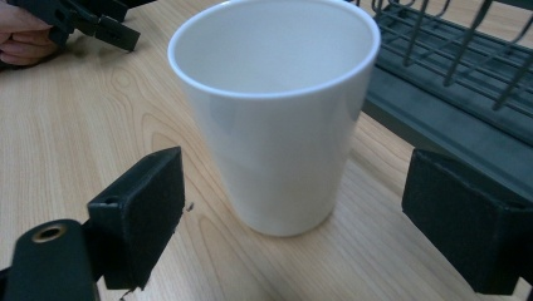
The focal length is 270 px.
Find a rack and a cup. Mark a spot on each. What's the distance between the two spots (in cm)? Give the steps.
Rack: pixel (453, 80), depth ≈ 15.5 cm
Cup: pixel (277, 113), depth ≈ 7.9 cm
Difference across the image ≈ 10.8 cm
Depth difference = 15.5 − 7.9 = 7.6 cm
Distance = √(difference across the image² + depth difference²) = √(10.8² + 7.6²) = 13.2 cm
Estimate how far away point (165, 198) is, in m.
0.079
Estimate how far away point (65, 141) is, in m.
0.220
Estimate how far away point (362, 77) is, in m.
0.084
